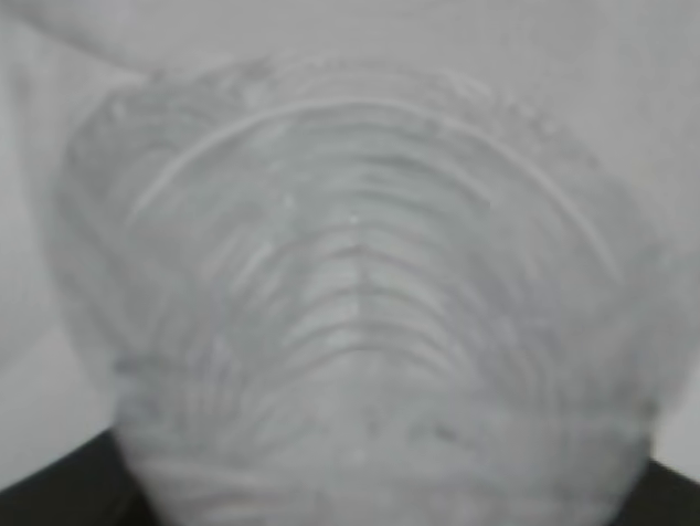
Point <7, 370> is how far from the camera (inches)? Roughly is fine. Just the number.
12
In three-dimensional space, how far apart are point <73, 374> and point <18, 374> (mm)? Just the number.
29
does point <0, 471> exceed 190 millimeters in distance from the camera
Yes.
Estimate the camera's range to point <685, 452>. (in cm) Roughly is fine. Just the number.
35
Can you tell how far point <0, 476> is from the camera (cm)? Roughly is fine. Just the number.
27
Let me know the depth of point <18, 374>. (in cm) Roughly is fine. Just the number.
31
